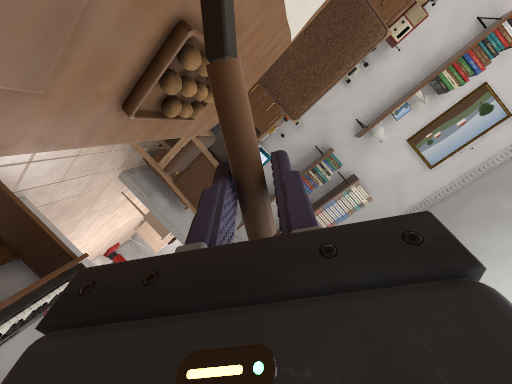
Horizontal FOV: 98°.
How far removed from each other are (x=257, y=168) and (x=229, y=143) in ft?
0.069

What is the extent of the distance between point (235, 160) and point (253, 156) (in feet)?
0.034

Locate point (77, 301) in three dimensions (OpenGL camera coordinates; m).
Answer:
(-0.051, -0.031, -0.064)

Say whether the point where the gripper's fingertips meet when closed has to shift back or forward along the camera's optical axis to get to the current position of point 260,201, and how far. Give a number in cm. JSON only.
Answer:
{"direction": "back", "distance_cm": 2.1}

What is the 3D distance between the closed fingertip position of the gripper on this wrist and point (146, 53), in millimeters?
241

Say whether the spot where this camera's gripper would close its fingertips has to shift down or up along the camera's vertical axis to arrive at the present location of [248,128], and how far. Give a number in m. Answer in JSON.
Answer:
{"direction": "up", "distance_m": 0.019}

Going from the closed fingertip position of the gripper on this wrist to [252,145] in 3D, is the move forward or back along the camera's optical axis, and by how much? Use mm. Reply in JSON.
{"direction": "back", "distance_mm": 27}

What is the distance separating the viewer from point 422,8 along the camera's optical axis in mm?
1875

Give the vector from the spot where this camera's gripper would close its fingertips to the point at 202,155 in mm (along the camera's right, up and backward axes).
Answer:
(-408, 264, -1562)

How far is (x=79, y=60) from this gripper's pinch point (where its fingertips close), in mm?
219

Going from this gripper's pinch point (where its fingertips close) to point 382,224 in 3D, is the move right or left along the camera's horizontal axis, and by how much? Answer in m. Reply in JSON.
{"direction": "right", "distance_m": 0.036}

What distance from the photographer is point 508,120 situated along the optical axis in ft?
7.131

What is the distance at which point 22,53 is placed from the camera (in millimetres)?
164

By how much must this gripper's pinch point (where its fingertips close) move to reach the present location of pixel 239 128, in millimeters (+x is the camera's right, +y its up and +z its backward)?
(-8, 19, 31)

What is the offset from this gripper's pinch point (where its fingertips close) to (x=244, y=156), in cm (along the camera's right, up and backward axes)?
(-0.5, 0.4, 2.8)

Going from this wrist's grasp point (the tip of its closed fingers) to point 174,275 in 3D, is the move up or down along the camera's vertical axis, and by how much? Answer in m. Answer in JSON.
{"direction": "down", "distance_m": 0.039}

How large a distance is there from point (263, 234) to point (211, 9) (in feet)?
0.390

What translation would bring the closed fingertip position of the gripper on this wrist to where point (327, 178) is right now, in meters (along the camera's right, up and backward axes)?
(0.801, 0.135, -2.355)

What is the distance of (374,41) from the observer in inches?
29.85

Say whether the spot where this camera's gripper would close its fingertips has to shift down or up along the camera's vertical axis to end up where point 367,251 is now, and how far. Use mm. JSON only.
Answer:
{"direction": "down", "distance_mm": 30}
